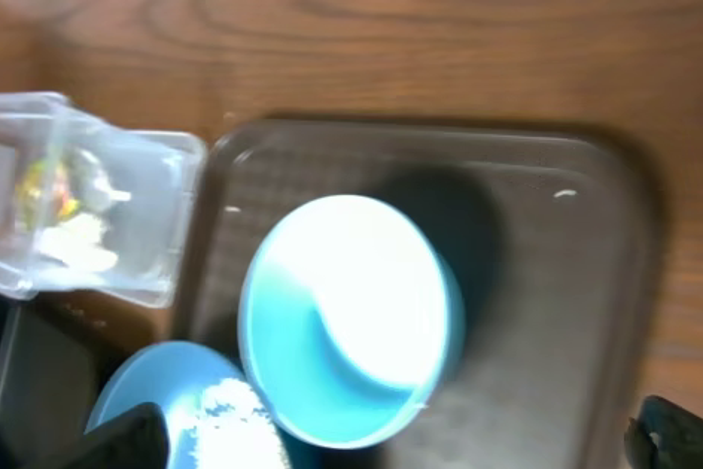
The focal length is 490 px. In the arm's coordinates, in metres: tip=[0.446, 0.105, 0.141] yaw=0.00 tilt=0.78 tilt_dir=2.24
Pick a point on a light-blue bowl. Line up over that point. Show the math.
Light-blue bowl: pixel (352, 325)
Where the gripper would land: (564, 387)
Offset right in the image ≈ -0.117 m
Offset up in the image ≈ 0.030 m
Image right, in the arm's axes = (cos(yaw), sin(yaw)) = (cos(0.00), sin(0.00)) = (1.000, 0.000)
Image up, in the arm's axes = (-sin(yaw), cos(yaw)) = (0.000, 1.000)
Move = offset right × image right + offset up × image up = -0.117 × (1.000, 0.000) + 0.030 × (0.000, 1.000) = (-0.117, 0.030) m
Goal = tip + move = (0.446, 0.105) + (-0.117, 0.030) = (0.329, 0.135) m
Distance to move = √((-0.117)² + 0.030²) = 0.121 m
Lined up already (within 0.02 m)? 0.121 ≥ 0.02, so no
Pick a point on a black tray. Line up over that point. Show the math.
Black tray: pixel (530, 206)
Where the gripper would land: (564, 387)
Offset right in the image ≈ -0.012 m
Offset up in the image ≈ 0.086 m
Image right, in the arm's axes = (cos(yaw), sin(yaw)) = (cos(0.00), sin(0.00)) = (1.000, 0.000)
Image up, in the arm's axes = (-sin(yaw), cos(yaw)) = (0.000, 1.000)
Move = offset right × image right + offset up × image up = -0.012 × (1.000, 0.000) + 0.086 × (0.000, 1.000) = (-0.012, 0.086) m
Goal = tip + move = (0.446, 0.105) + (-0.012, 0.086) = (0.434, 0.191) m
Distance to move = √((-0.012)² + 0.086²) = 0.087 m
Lined up already (within 0.02 m)? 0.087 ≥ 0.02, so no
